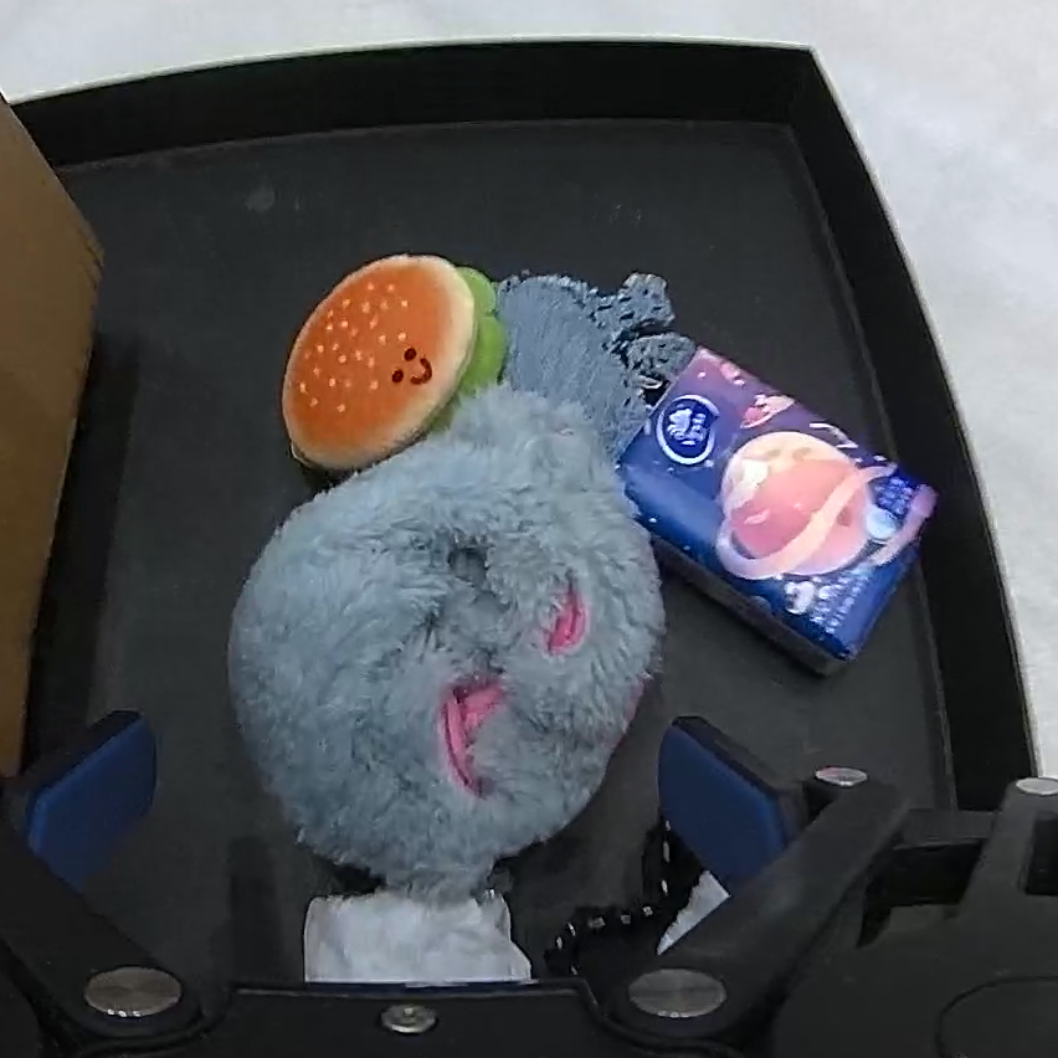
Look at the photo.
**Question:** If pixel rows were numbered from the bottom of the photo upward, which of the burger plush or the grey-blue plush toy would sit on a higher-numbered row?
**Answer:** The burger plush

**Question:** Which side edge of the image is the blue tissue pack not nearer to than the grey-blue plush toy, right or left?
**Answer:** Left

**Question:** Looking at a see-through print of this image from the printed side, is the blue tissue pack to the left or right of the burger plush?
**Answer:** Right

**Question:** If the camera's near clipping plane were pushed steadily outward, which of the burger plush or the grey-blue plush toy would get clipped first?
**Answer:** The grey-blue plush toy

